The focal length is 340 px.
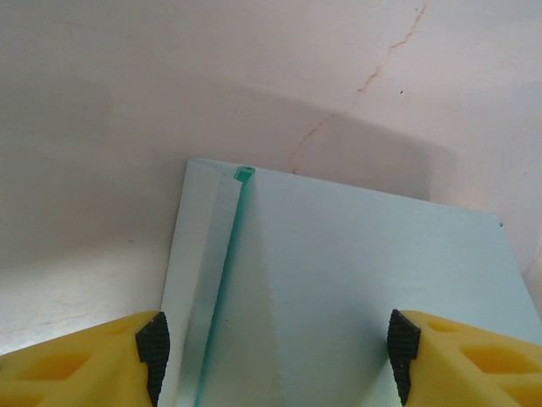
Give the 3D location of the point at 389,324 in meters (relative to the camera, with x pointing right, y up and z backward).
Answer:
(0.033, -0.034, -0.096)

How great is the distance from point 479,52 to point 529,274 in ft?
0.711

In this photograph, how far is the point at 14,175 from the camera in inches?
3.91

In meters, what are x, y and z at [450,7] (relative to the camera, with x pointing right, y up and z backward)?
(0.095, 0.104, -0.179)

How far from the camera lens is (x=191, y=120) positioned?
0.122m

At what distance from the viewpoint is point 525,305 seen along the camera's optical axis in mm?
151

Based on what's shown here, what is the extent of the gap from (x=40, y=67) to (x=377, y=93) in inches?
5.38

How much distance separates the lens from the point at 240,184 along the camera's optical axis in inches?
3.74

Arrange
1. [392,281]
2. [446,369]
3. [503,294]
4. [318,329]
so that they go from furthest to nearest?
[503,294], [392,281], [318,329], [446,369]

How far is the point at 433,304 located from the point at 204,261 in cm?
8.1

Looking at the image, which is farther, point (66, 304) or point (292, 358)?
point (66, 304)

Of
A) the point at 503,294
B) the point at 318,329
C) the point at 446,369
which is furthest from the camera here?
the point at 503,294

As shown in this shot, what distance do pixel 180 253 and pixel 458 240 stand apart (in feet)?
0.366

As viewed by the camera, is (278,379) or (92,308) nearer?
(278,379)

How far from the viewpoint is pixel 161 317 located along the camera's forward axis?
0.296 feet

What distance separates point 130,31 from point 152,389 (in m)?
0.103

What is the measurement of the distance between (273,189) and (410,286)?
59 mm

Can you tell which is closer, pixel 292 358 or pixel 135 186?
pixel 292 358

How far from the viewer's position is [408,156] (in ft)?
0.610

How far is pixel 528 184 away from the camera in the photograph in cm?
26.7

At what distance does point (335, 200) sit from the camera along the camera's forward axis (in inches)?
4.31

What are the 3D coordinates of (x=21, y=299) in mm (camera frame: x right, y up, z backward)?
(-78, -30, -107)

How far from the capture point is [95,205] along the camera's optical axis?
0.112m
